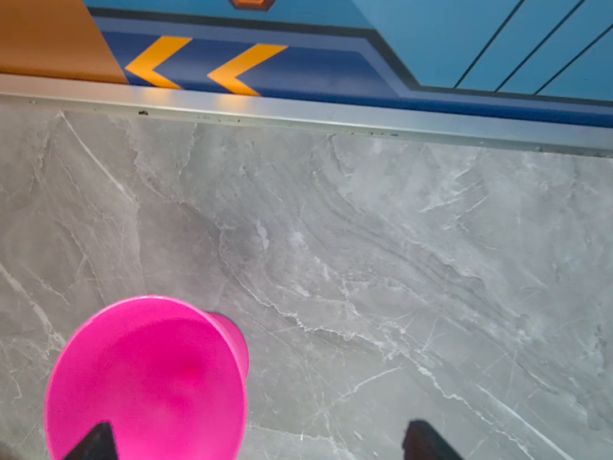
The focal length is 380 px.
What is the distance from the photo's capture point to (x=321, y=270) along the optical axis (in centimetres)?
33.6

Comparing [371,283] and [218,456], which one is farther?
[371,283]

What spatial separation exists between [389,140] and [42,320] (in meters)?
0.346

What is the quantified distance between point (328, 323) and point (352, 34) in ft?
0.730

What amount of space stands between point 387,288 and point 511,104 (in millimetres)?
211

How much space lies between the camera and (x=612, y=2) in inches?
10.93

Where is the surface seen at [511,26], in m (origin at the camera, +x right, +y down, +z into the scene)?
(0.149, -0.141, 0.297)

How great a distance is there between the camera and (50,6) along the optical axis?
0.928 ft

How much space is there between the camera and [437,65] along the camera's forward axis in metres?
0.340

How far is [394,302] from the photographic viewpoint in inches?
13.26

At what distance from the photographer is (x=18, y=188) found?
1.058ft

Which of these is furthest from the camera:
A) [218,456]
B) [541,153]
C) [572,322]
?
[541,153]

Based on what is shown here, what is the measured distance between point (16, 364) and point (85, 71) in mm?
269

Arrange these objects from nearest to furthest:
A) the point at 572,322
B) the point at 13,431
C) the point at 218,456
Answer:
the point at 218,456
the point at 13,431
the point at 572,322

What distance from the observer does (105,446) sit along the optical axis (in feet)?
0.274

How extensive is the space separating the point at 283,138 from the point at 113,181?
6.44 inches

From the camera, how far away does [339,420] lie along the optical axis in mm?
312

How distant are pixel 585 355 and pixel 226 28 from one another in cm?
38.9

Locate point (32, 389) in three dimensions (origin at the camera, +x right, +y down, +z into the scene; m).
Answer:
(-0.228, 0.125, 0.290)

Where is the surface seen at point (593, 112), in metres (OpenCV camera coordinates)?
(0.270, -0.106, 0.396)

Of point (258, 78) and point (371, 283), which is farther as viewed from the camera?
point (258, 78)

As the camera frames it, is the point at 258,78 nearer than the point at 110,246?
No

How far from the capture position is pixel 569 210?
37.0 centimetres
